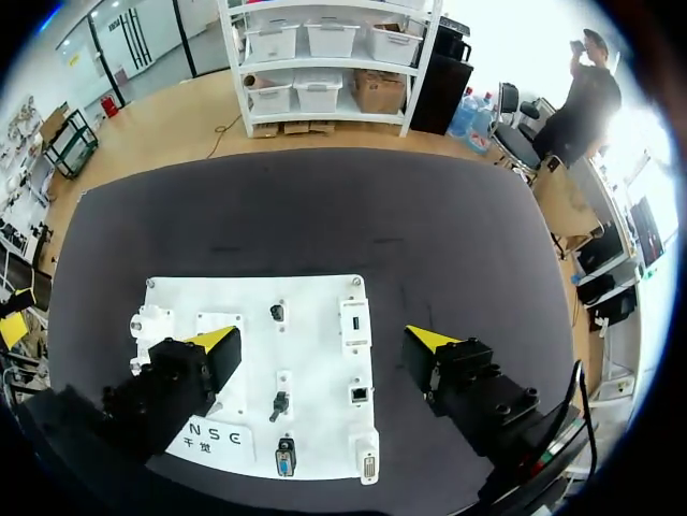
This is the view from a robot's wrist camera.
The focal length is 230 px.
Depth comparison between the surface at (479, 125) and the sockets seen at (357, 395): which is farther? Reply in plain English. The surface at (479, 125) is the farther one.
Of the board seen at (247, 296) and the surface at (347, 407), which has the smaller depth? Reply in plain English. It looks like the surface at (347, 407) is nearer.
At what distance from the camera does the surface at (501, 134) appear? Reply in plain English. Roughly 70.1 cm.
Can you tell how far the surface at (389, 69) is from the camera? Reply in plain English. Close to 93.5 cm.
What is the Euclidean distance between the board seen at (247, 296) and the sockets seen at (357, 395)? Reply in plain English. ~16.3 cm
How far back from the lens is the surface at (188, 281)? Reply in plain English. I'd say 25.0 cm.
